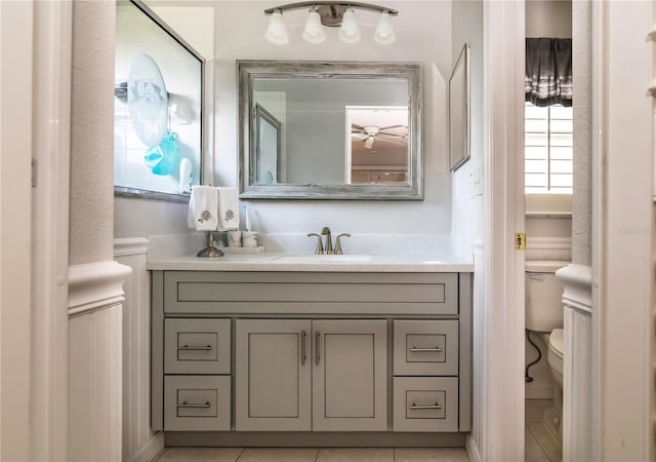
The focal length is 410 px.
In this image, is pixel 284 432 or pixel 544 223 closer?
pixel 284 432

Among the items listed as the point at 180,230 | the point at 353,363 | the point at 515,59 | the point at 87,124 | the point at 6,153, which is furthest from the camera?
the point at 180,230

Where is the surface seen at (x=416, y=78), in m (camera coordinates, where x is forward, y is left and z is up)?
(2.24, -0.49, 0.84)

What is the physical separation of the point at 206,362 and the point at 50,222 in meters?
1.26

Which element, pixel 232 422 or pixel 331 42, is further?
pixel 331 42

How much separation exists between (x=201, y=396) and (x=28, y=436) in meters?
1.19

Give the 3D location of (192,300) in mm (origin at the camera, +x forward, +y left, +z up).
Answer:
(1771, 590, -301)

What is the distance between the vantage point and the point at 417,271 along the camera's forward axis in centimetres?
173

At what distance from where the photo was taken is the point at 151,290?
1771 mm

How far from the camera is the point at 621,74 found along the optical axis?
0.65 meters

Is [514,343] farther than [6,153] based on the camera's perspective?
Yes

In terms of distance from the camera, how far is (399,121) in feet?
7.43

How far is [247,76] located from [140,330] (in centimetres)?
144

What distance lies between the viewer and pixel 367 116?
2.26 meters

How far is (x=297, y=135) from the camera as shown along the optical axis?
7.47 feet

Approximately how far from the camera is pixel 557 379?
71.4 inches

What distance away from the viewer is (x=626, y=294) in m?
0.65

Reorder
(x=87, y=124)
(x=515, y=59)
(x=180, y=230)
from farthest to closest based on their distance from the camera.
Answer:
1. (x=180, y=230)
2. (x=515, y=59)
3. (x=87, y=124)

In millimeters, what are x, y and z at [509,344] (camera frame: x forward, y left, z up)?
(1423, -635, -395)

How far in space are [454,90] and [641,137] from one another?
152 centimetres

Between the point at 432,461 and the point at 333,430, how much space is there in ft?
1.43

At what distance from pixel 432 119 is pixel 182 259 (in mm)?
1505

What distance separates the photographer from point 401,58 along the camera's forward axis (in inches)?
89.0
